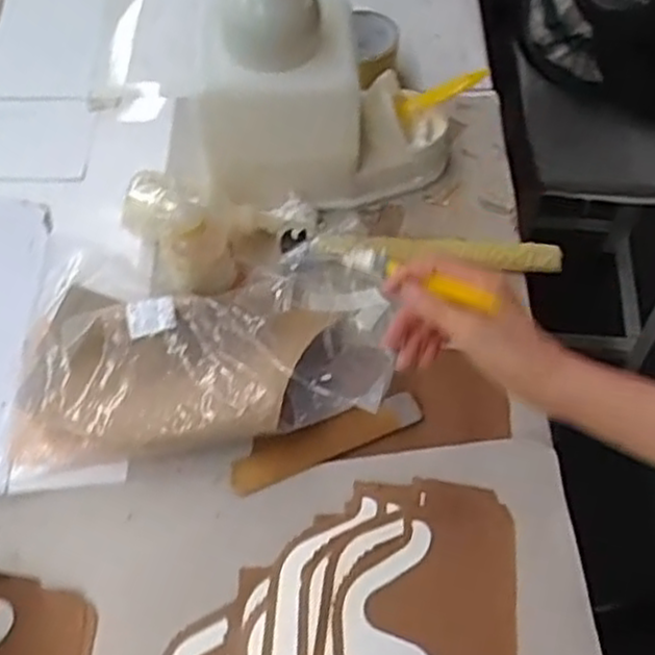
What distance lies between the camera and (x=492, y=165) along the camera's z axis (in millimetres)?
818

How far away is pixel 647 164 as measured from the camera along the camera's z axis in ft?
3.477

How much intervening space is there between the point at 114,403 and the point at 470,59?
73.6 cm

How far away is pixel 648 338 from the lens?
1416 millimetres

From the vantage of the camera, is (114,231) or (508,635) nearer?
(508,635)

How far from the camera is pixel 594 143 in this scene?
42.37 inches

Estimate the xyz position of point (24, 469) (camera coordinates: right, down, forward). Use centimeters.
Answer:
(-25.9, 12.1, 66.9)

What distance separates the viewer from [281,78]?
66.9cm

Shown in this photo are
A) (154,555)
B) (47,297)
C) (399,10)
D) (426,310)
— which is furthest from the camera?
(399,10)

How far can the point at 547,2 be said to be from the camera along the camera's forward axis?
3.360 ft

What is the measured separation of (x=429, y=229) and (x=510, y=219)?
84mm

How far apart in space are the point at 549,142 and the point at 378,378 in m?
0.604

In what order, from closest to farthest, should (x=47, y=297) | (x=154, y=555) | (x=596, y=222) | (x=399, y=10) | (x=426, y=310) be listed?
(x=426, y=310) < (x=154, y=555) < (x=47, y=297) < (x=399, y=10) < (x=596, y=222)

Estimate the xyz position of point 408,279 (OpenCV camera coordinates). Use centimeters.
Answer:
(5.7, -3.4, 54.5)

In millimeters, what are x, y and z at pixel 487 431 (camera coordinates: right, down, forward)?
(141, 92, 685)

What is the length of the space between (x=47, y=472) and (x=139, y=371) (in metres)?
0.115

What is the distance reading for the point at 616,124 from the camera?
1107mm

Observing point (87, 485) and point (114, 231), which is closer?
point (87, 485)

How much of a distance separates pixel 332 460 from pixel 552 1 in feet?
2.339

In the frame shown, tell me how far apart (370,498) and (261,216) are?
0.297 m

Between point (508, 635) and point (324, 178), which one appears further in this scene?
point (324, 178)

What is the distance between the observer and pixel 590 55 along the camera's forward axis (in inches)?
41.87

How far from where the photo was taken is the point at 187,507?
2.131 ft
